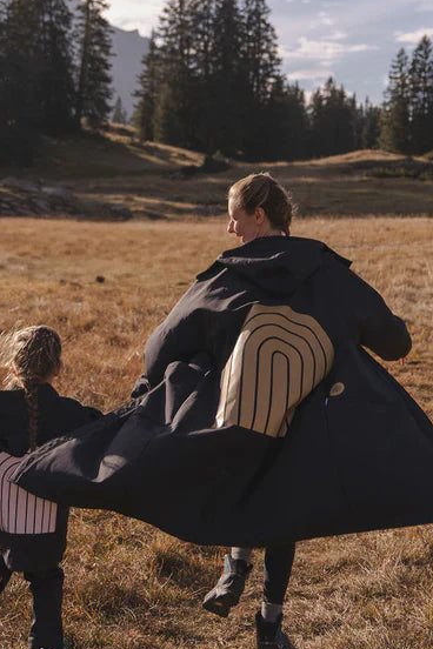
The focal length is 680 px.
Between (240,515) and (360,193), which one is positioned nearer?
(240,515)

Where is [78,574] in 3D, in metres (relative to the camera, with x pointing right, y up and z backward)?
(-0.92, -1.62, -4.64)

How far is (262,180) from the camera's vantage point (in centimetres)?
348

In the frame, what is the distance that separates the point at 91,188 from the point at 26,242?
74.0 feet

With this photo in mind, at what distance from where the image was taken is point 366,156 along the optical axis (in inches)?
2124

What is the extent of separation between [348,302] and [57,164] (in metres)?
50.1

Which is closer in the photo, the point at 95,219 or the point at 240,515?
the point at 240,515

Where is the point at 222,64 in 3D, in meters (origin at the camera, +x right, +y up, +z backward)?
(0.62, 25.00, -63.00)

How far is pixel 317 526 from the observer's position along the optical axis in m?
3.07

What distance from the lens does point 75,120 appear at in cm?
6029

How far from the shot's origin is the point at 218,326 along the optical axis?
3.22 m

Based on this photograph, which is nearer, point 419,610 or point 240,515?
point 240,515

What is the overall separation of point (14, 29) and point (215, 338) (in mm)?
58308

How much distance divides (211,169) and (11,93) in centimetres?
1606

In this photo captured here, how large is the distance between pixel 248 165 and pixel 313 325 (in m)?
51.7

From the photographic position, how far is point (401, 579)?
4702 millimetres

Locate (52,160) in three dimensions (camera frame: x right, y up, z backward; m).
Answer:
(-12.72, 12.78, -50.91)

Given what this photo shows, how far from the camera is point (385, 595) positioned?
4555mm

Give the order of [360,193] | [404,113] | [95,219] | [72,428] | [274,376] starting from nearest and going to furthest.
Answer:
[274,376] → [72,428] → [95,219] → [360,193] → [404,113]

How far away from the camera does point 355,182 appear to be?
42.5 meters

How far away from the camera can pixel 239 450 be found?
3.09 metres

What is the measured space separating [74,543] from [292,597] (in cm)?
157

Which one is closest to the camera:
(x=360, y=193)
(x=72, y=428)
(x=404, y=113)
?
(x=72, y=428)
